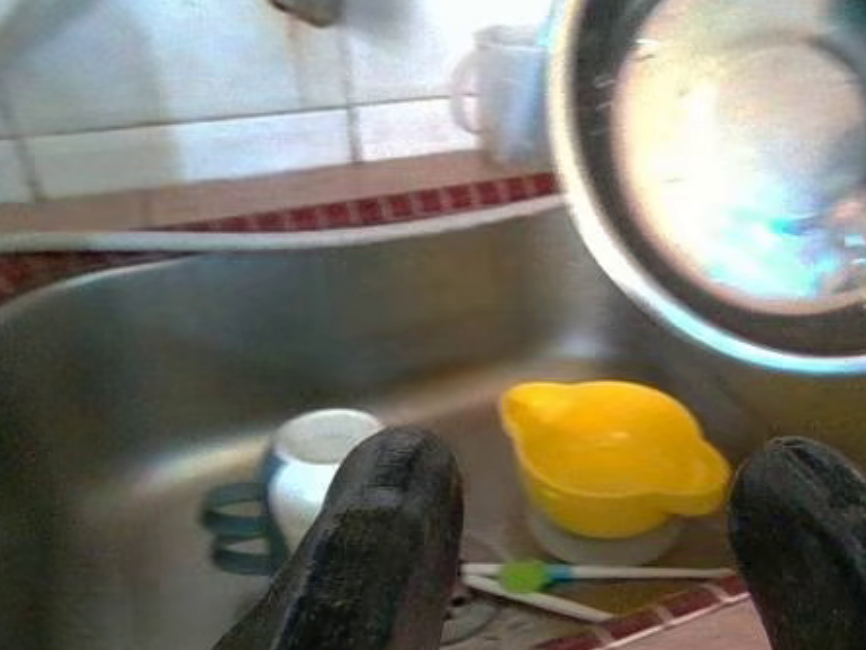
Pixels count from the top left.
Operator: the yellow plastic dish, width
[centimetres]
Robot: About 11.3 cm across.
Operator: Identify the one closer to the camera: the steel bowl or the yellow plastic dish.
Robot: Should be the steel bowl.
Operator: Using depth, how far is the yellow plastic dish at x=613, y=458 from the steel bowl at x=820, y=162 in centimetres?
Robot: I get 24.7 cm.
